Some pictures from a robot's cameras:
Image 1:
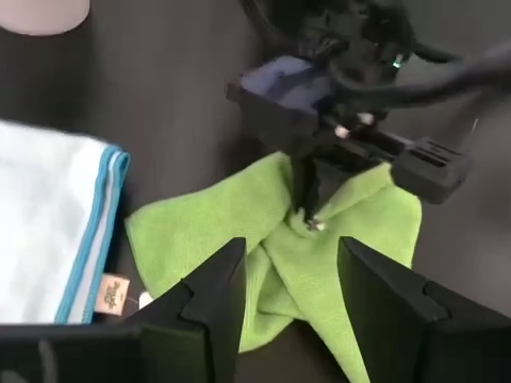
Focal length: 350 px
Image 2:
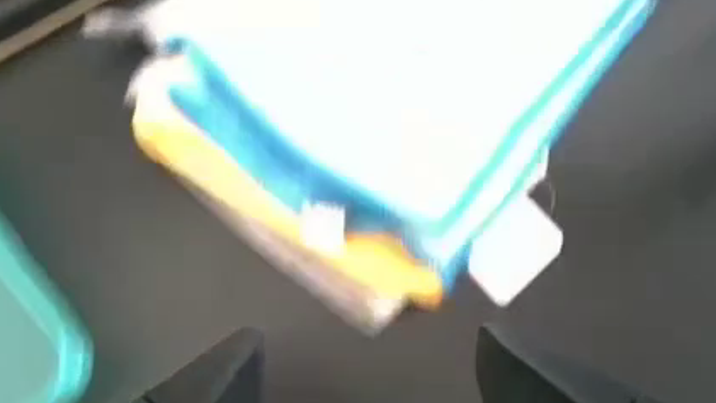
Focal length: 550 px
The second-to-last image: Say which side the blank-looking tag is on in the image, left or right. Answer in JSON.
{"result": "left"}
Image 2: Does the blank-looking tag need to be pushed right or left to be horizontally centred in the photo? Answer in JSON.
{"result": "left"}
